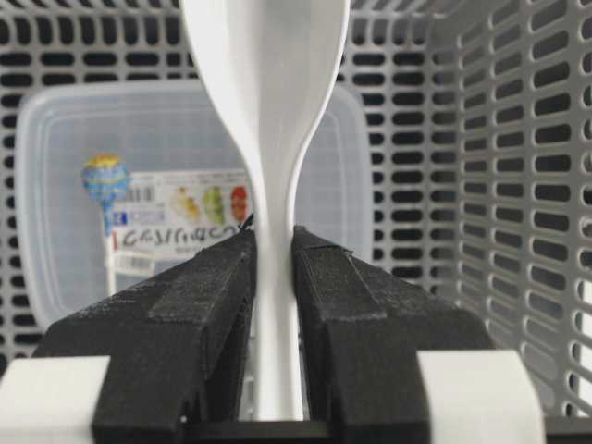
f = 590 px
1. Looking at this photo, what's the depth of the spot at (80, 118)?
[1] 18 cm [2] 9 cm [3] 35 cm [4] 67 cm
3
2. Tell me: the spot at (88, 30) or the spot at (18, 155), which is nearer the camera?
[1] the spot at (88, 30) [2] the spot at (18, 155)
2
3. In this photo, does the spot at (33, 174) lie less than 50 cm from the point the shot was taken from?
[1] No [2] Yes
2
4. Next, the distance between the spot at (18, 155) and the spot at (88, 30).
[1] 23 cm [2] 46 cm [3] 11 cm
3
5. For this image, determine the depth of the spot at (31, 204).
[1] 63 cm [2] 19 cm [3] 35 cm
3
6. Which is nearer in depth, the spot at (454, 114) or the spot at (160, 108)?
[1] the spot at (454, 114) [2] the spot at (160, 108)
2
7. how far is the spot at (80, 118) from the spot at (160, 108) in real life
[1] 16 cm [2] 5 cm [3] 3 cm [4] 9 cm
2
